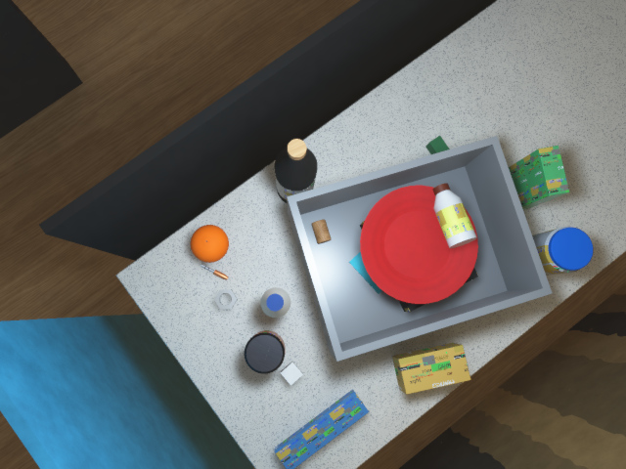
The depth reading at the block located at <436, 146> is 47 inches.
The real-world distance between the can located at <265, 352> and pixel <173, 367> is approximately 33 inches.
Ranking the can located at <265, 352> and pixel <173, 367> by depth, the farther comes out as pixel <173, 367>.
